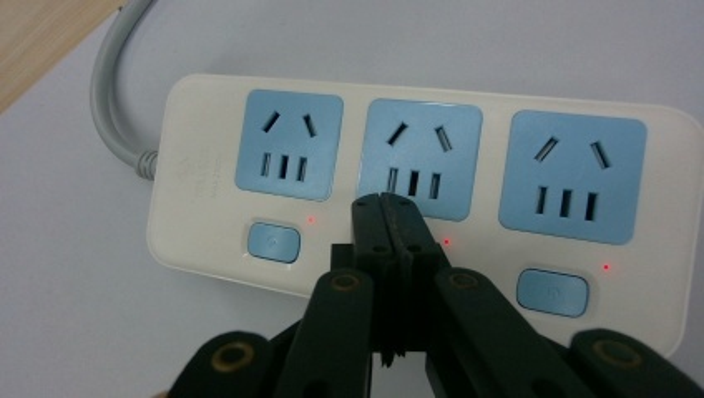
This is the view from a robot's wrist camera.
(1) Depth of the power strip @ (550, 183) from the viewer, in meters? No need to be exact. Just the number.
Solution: 0.10
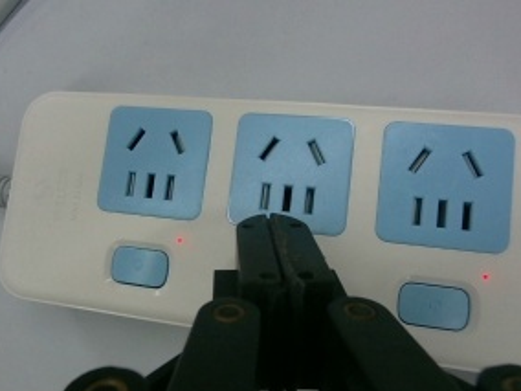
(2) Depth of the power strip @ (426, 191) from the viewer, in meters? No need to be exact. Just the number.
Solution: 0.11
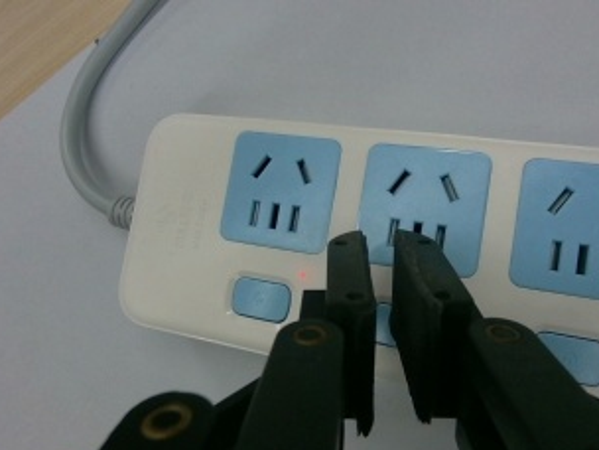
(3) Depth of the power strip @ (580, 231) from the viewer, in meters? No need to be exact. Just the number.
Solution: 0.11
